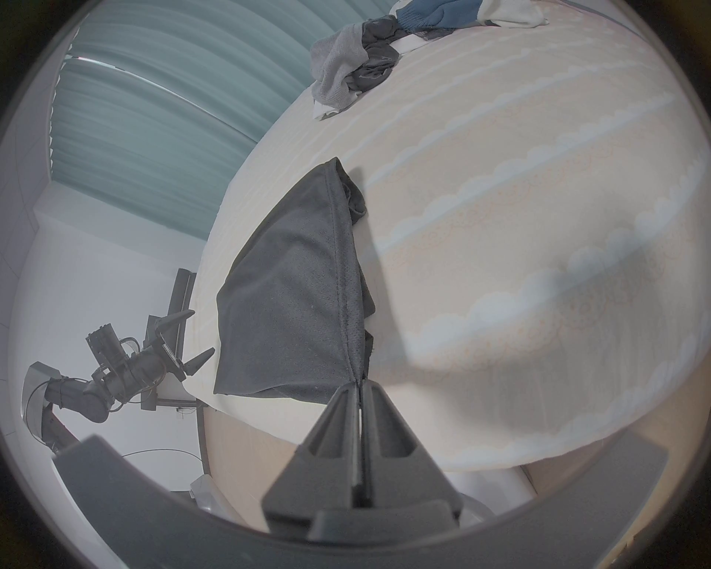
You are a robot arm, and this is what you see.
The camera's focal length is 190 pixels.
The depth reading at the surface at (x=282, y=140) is 49.5 cm.
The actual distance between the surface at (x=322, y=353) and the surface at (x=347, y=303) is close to 4.1 cm.
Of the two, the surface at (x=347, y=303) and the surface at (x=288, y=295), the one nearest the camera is the surface at (x=347, y=303).
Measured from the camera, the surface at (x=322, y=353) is 12.8 cm away.
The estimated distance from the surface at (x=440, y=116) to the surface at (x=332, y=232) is 15.8 cm.
